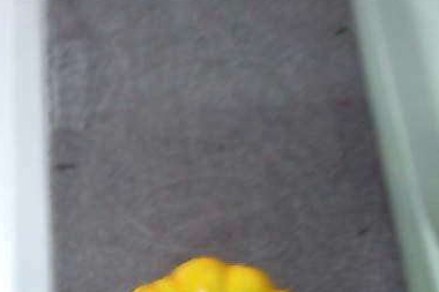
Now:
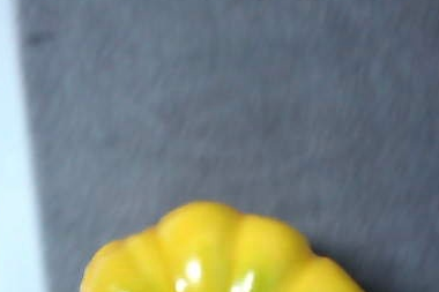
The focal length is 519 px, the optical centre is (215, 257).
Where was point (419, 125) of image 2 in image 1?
[325, 241]
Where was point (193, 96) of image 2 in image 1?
[173, 213]
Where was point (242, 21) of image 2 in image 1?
[208, 166]
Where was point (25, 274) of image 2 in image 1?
out of view
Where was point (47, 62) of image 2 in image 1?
[69, 184]
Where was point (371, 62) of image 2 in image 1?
[294, 199]
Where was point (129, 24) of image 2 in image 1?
[130, 162]
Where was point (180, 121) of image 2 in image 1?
[163, 230]
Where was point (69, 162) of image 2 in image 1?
[80, 254]
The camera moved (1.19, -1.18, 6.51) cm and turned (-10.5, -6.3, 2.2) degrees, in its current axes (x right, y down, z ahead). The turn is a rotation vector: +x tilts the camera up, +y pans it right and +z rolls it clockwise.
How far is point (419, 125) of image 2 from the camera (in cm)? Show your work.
In image 1: (325, 241)
Lens distortion: small
Without the rotation = (325, 241) rotated by (10.5, 6.3, -2.2) degrees = (387, 136)
Parallax in x = 387 - 419 = -32 px
Pixels from centre = 387 - 215 = 172 px
Depth = (focal length · move right - pixels from centre · move ahead) / parallax = (519 · 1.19 - 172 · 6.51) / (-32) = (617.61 - 1119.72) / (-32) = -502.11 / (-32) = 15.7 cm
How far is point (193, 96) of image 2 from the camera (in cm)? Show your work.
In image 1: (173, 213)
Lens distortion: small
Without the rotation = (173, 213) rotated by (10.5, 6.3, -2.2) degrees = (226, 115)
Parallax in x = 226 - 193 = 33 px
Pixels from centre = 226 - 215 = 11 px
Depth = (focal length · move right - pixels from centre · move ahead) / parallax = (519 · 1.19 - 11 · 6.51) / 33 = (617.61 - 71.61) / 33 = 546 / 33 = 16.5 cm
